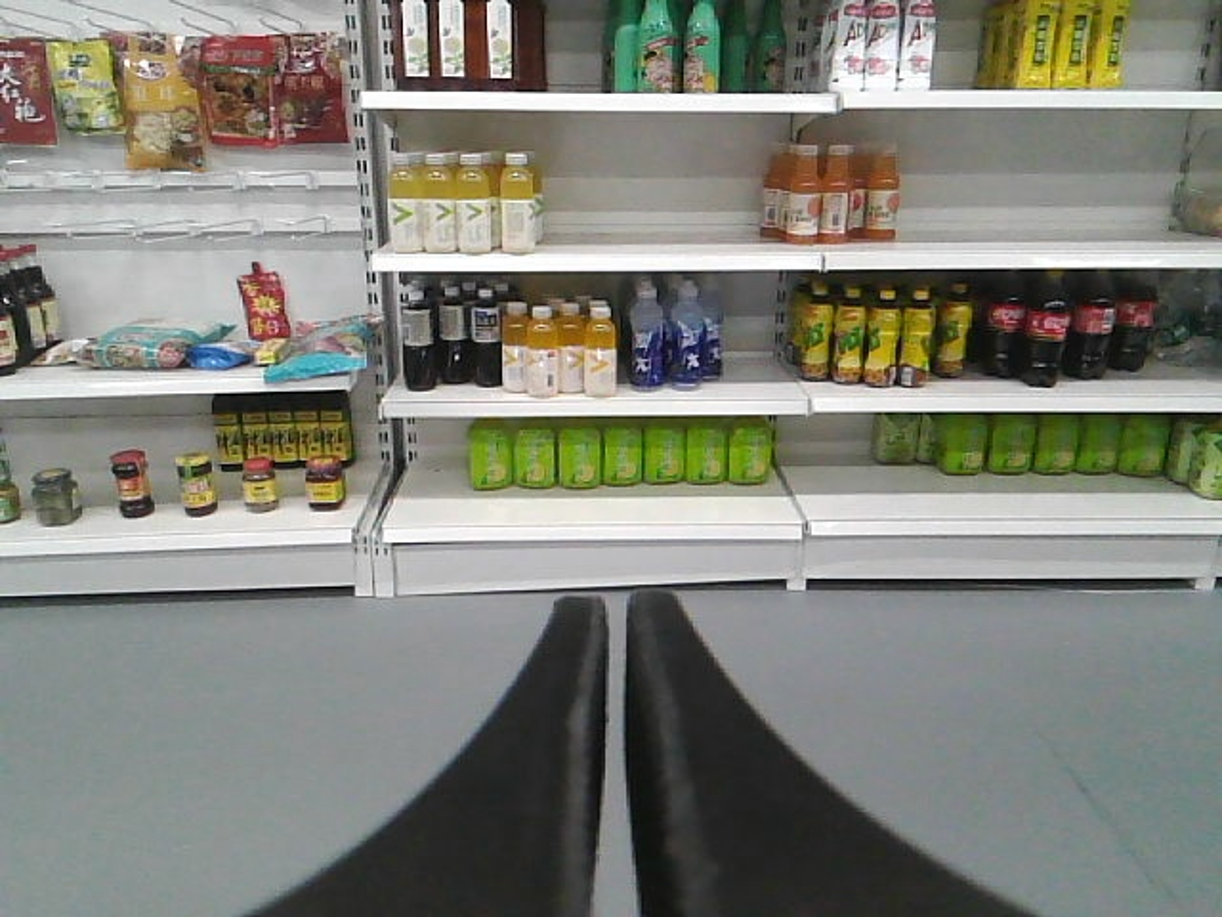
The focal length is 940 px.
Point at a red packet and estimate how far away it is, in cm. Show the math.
Pixel: (35, 119)
Edges: (28, 39), (28, 144)
Span in the image = 144 - 39 = 105 px
Actual span ≈ 20.9 cm
Depth = focal length × actual span / span in the image = 940 × 20.9 / 105 = 187.1 cm
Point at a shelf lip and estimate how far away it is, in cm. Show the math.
Pixel: (575, 104)
Edges: (361, 103), (839, 103)
Span in the image = 839 - 361 = 478 px
Actual span ≈ 87.4 cm
Depth = focal length × actual span / span in the image = 940 × 87.4 / 478 = 171.9 cm
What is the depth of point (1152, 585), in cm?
203.3
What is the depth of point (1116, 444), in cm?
214.4
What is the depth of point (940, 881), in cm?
6.1
